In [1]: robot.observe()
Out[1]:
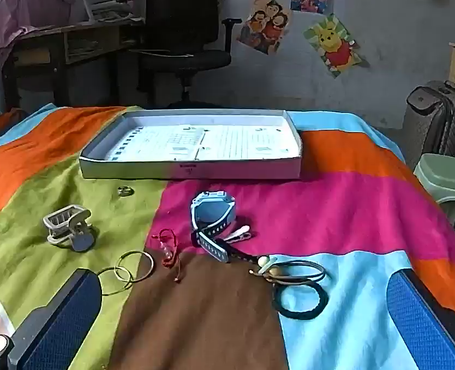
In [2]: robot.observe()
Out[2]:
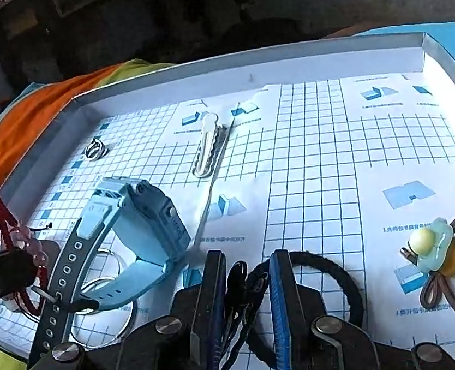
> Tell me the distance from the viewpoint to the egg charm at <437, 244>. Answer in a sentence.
The camera is 11.5 cm from the egg charm at <437, 244>.
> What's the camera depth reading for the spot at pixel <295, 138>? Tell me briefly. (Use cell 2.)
Close to 21.9 cm.
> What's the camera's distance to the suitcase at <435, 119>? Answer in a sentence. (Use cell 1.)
I'd say 115.4 cm.
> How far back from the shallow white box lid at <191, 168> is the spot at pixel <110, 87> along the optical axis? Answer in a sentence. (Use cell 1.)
Depth difference is 182.7 cm.
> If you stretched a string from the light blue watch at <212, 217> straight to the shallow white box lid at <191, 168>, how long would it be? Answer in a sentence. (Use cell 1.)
My estimate is 9.0 cm.
